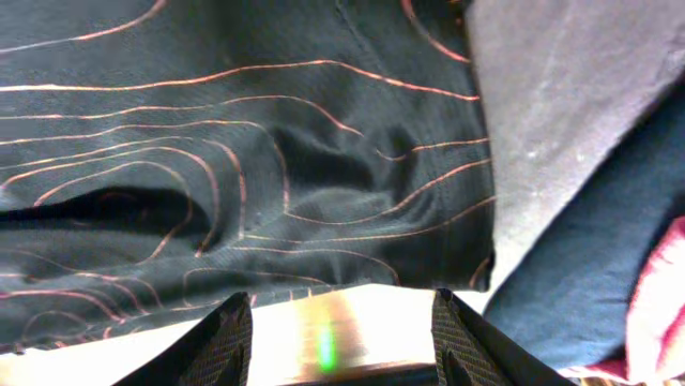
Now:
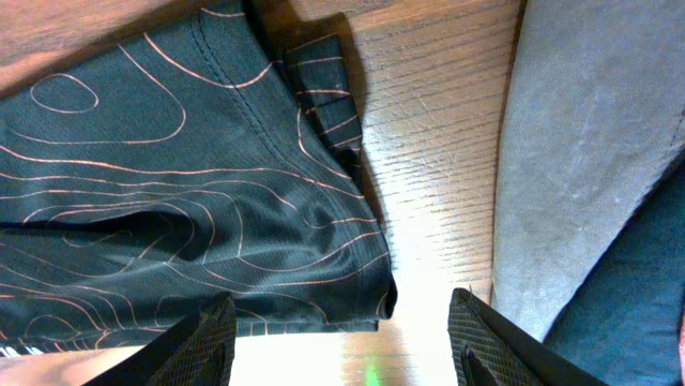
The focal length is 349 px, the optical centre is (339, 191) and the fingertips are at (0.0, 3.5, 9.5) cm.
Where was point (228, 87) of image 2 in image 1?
out of view
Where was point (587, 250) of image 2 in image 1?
[540, 215]
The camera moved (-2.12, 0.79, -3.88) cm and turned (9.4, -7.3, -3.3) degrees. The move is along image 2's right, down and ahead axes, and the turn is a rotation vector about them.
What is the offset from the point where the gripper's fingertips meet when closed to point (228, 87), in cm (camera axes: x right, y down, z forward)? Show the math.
In image 1: out of view, so can't triangulate
Depth by eye ~ 11.1 cm
Right of the camera = (x - centre x) * depth / focal length = (228 - 339) * 11.1 / 349 = -3.5 cm
Down from the camera = (y - centre y) * depth / focal length = (87 - 191) * 11.1 / 349 = -3.3 cm
Offset = (right, down, depth) - fingertips = (-3.5, -3.3, 11.1) - (0.0, 3.5, 9.5) = (-3.5, -6.8, 1.6) cm
Would the fingertips close on that exact spot? no
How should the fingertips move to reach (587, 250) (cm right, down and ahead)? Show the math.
In image 1: (540, 215)
Lens distortion: small
With the camera's turn undone = (540, 215) rotated by (-9.4, 7.3, 3.3) degrees = (608, 293)
Parallax in y = 293 - 250 = 43 px
Pixels from centre = 293 - 191 = 102 px
Depth = (focal length * move down - pixels from centre * move ahead) / parallax = (349 * 0.79 - 102 * (-3.88)) / 43 = (275.71 - (-395.76)) / 43 = 671.47 / 43 = 15.6 cm
Right of the camera = (x - centre x) * depth / focal length = (587 - 339) * 15.6 / 349 = 11.1 cm
Down from the camera = (y - centre y) * depth / focal length = (250 - 191) * 15.6 / 349 = 2.6 cm
Offset = (right, down, depth) - fingertips = (11.1, 2.6, 15.6) - (0.0, 3.5, 9.5) = (11.1, -0.9, 6.1) cm
Would the fingertips close on that exact spot? no
